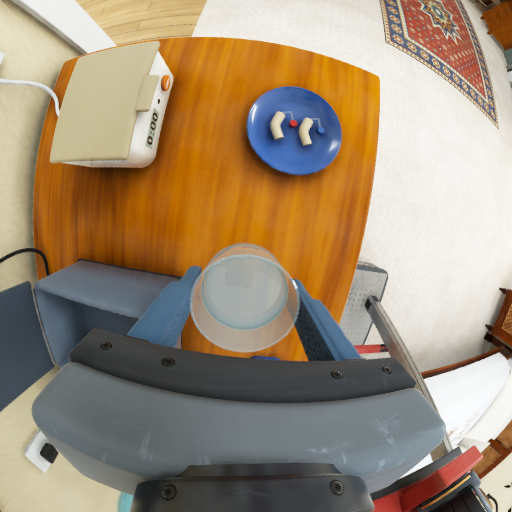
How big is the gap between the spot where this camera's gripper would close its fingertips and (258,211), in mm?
77

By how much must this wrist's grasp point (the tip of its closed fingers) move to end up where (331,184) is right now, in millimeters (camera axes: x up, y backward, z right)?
(105, -18, 93)

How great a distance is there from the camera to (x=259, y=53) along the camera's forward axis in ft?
0.593

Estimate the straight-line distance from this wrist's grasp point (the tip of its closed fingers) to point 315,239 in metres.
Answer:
0.094

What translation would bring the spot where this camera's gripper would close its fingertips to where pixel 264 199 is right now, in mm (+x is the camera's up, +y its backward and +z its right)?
(85, -19, 20)

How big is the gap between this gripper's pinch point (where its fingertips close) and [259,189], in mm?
98

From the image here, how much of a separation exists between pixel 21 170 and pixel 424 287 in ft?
6.157

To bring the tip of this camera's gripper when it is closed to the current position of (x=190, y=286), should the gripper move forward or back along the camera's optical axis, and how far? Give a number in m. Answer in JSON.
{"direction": "back", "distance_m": 0.052}

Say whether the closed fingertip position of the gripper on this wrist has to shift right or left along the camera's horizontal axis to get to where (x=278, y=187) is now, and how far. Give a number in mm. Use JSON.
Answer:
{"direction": "right", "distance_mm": 34}

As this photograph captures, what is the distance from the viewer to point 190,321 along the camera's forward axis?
0.255 meters

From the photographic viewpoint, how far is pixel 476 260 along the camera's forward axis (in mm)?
1223

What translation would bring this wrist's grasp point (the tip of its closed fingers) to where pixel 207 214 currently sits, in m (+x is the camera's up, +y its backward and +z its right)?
(0.070, -0.019, -0.040)

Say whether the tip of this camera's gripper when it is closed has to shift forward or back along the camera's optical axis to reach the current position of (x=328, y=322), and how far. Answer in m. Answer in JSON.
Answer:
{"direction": "back", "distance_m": 0.077}

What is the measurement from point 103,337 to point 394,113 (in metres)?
1.512

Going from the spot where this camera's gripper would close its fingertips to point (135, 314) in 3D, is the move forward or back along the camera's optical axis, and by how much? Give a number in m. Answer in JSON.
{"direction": "back", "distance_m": 0.053}

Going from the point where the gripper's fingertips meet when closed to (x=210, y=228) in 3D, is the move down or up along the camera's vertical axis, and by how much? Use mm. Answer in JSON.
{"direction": "up", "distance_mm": 56}

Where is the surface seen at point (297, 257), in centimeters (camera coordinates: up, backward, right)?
(-0.2, -24.3, 4.6)

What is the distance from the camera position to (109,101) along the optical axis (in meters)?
0.129

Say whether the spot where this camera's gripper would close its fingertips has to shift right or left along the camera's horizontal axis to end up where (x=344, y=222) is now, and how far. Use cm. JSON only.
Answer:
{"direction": "right", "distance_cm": 11.1}

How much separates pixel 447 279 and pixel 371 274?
93.7 centimetres
